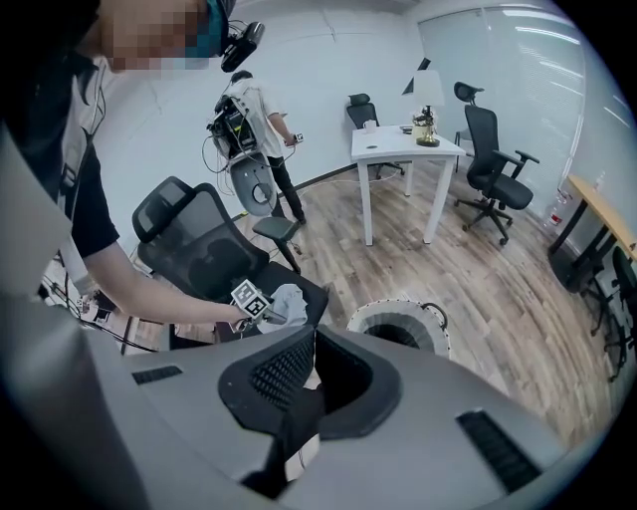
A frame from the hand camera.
1. Work out how far the white rectangular table at (404, 149) is from the camera's viewpoint.
[a] 0.60 m
[b] 0.33 m
[c] 0.18 m
[d] 0.10 m
[a] 0.60 m
2. Find the real distance, not the image one, between the white rectangular table at (404, 149) and the point at (219, 164).
[a] 9.17 m
[b] 3.67 m
[c] 2.32 m
[d] 5.80 m
[c] 2.32 m
3. How far would I have to move to get from the point at (257, 315) to the point at (374, 120) in a straight line?
[a] 2.70 m
[b] 0.62 m
[c] 1.29 m
[a] 2.70 m
